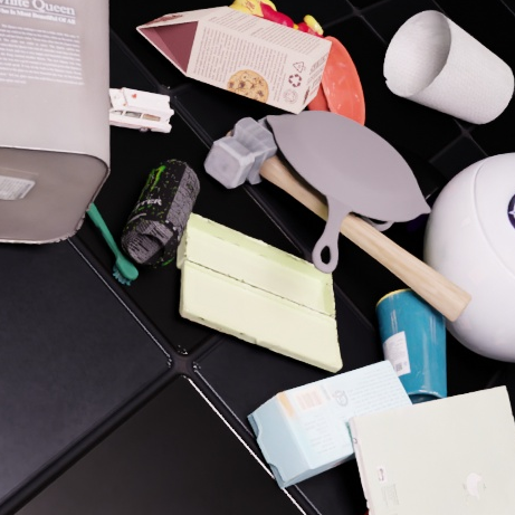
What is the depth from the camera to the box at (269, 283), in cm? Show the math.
Edge pixels: (176, 262), (337, 325)
Real size across the line of sight ≈ 17.6 cm
Size in the image = √((337 − 176)² + (325 − 262)²) = 173 px
Focal length ≈ 1030 px
Depth = focal length × real size / size in the image = 1030 × 17.6 / 173 = 104.8 cm
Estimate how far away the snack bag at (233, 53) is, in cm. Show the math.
Edge pixels: (138, 26), (320, 86)
Real size across the line of sight ≈ 22.5 cm
Size in the image = √((320 − 138)² + (86 − 26)²) = 192 px
Depth = focal length × real size / size in the image = 1030 × 22.5 / 192 = 120.7 cm
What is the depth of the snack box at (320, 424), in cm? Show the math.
Edge pixels: (260, 449), (403, 386)
Real size across the line of sight ≈ 15.0 cm
Size in the image = √((403 − 260)² + (449 − 386)²) = 156 px
Depth = focal length × real size / size in the image = 1030 × 15.0 / 156 = 99.0 cm
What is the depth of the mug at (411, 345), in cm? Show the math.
Edge pixels: (405, 288), (426, 401)
Real size across the line of sight ≈ 12.4 cm
Size in the image = √((426 − 405)² + (401 − 288)²) = 115 px
Depth = focal length × real size / size in the image = 1030 × 12.4 / 115 = 111.1 cm
